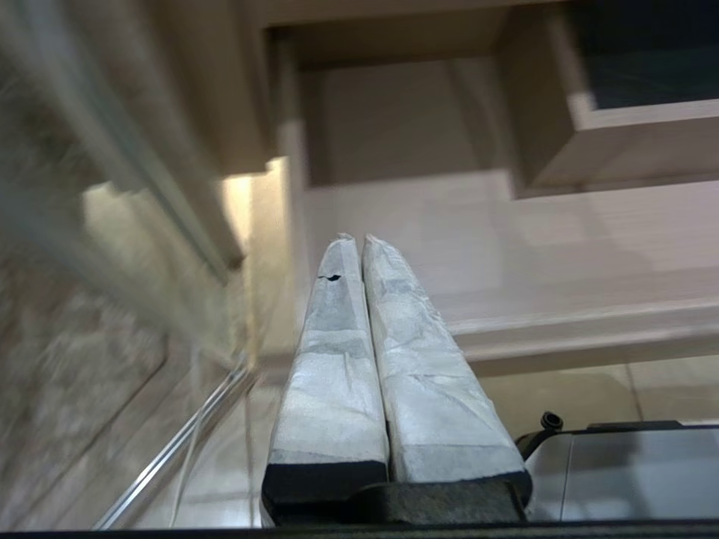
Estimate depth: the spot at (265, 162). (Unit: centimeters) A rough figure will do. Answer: 59 centimeters
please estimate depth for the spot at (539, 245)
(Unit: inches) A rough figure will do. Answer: 22 inches
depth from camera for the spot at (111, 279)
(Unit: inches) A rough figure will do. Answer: 12 inches
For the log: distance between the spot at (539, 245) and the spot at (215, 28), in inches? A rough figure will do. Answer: 16 inches
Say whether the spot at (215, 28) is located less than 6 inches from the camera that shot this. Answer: no
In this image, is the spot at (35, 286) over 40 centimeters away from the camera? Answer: yes
